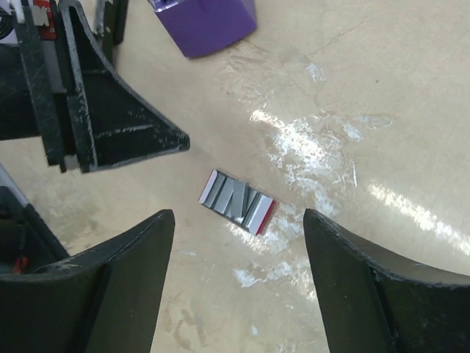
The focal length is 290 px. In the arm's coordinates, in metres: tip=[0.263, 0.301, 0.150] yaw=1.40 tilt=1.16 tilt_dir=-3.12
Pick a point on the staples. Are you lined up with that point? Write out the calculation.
Staples: at (236, 201)
Where the gripper would land if lowered straight down: (299, 231)
Error right in the image ≈ -0.058 m
Error up in the image ≈ 0.030 m
Image right, in the arm's axes = (cos(yaw), sin(yaw)) = (cos(1.40), sin(1.40)) = (0.170, 0.985)
Image up, in the arm's axes = (-sin(yaw), cos(yaw)) = (-0.985, 0.170)
Move = error right × image right + error up × image up = -0.058 × (0.170, 0.985) + 0.030 × (-0.985, 0.170) = (-0.039, -0.052) m
New position = tip + move = (0.263, 0.301) + (-0.039, -0.052) = (0.224, 0.249) m
Distance to move = √((-0.039)² + (-0.052)²) = 0.065 m
Lined up (within 0.02 m)? 0.065 ≥ 0.02, so no
